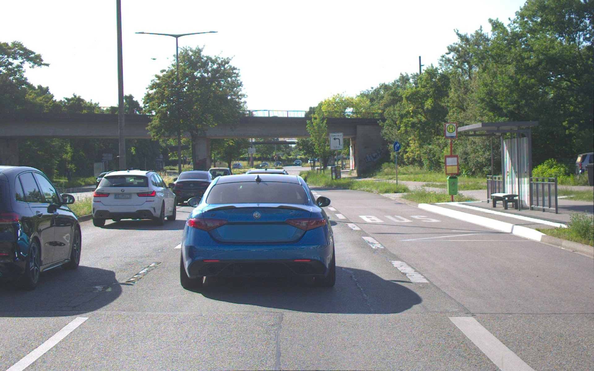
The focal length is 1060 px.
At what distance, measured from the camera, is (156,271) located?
50.7ft

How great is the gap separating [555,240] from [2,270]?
1257 cm

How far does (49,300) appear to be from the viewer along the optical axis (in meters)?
12.1

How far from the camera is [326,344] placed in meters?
9.31

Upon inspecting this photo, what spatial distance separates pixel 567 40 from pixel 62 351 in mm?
60188

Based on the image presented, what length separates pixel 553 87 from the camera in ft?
200

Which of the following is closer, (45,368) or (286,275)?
(45,368)

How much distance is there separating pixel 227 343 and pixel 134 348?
2.87 feet

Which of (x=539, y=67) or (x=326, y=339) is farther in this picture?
(x=539, y=67)

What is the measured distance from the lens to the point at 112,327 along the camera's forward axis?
34.0ft

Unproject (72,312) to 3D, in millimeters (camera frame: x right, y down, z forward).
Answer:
(-2343, 1364, 11156)

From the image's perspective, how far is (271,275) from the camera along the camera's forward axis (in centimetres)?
1176

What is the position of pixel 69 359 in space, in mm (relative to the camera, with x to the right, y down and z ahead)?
(-1809, 1416, 8513)

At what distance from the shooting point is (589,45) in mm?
59463

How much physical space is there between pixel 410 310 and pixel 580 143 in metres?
57.2

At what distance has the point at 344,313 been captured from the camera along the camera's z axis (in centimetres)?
1119

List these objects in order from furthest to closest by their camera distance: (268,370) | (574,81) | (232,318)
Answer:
1. (574,81)
2. (232,318)
3. (268,370)

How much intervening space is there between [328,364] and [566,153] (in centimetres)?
5897

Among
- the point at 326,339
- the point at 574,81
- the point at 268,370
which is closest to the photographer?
the point at 268,370

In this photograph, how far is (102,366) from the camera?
26.9ft

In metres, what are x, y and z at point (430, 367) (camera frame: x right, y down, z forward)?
(1.05, 1.44, 8.26)

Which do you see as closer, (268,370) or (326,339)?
(268,370)

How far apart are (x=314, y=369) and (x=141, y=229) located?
18163 mm
